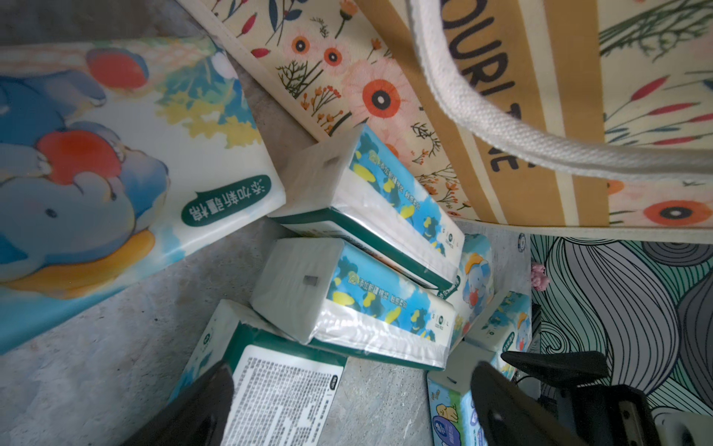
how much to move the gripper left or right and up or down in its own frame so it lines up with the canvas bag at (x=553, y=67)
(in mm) In the gripper frame, pointing the fingers straight at the canvas bag at (x=553, y=67) calls for a shift of 109 mm to the right and 99 mm up.
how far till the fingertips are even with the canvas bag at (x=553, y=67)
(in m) About 0.095 m, forward only.
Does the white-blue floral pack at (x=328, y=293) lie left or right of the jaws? From what I can see, left.
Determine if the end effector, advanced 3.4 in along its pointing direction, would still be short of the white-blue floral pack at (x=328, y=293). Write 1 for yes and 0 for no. 0
